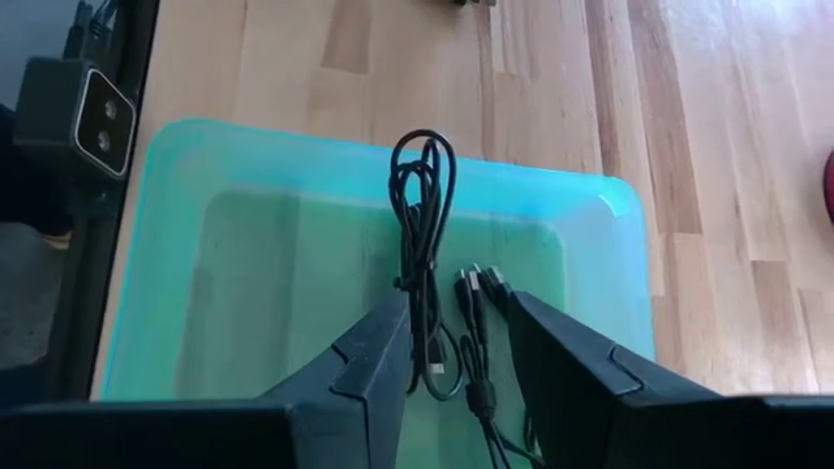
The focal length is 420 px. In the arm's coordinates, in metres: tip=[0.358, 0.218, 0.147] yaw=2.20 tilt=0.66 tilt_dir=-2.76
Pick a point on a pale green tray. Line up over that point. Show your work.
Pale green tray: at (261, 261)
Where the gripper would land: (394, 333)
Gap right in the picture ≈ -0.080 m
Gap up in the picture ≈ 0.038 m
Picture right, in the arm's axes = (cos(yaw), sin(yaw)) = (cos(2.20), sin(2.20)) = (-0.589, 0.808)
Picture up, in the arm's axes = (-sin(yaw), cos(yaw)) = (-0.808, -0.589)
Move = gap right * picture right + gap up * picture up = -0.080 * (-0.589, 0.808) + 0.038 * (-0.808, -0.589) = (0.016, -0.087) m
New position = tip + move = (0.358, 0.218) + (0.016, -0.087) = (0.374, 0.131) m
Length of the move = sqrt(0.016^2 + (-0.087)^2) = 0.088 m
Lined up to begin with (within 0.02 m)? 0.088 >= 0.02, so no
